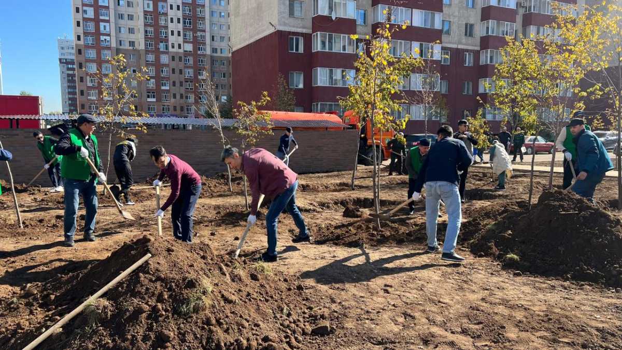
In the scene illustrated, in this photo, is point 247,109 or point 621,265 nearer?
point 621,265

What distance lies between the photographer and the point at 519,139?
19.1m

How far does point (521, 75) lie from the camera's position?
9844 mm

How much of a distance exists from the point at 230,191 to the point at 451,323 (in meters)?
8.23

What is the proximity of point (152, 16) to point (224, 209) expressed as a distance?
73.4 metres

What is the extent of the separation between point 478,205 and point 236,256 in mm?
5867

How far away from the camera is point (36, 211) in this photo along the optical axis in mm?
8211

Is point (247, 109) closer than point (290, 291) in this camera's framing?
No

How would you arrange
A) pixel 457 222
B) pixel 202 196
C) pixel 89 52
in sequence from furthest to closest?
pixel 89 52 > pixel 202 196 > pixel 457 222

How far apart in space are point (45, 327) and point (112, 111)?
824cm

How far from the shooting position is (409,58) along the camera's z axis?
7.23 meters

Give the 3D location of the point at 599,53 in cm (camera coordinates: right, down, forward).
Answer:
(573, -241, 817)

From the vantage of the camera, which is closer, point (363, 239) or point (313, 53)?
point (363, 239)

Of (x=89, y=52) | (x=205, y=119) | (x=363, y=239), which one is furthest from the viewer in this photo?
(x=89, y=52)

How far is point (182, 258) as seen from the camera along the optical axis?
377 centimetres

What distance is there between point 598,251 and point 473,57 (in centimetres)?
3574

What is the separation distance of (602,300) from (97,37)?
79.6 meters

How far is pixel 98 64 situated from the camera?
69.1 meters

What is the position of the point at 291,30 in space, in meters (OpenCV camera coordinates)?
(-1.48, -10.68, 30.48)

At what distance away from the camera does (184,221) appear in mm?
5273

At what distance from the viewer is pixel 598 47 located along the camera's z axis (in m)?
8.02

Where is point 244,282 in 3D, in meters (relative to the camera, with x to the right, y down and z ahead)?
(-0.63, 1.01, 3.87)

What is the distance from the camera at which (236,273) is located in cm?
397
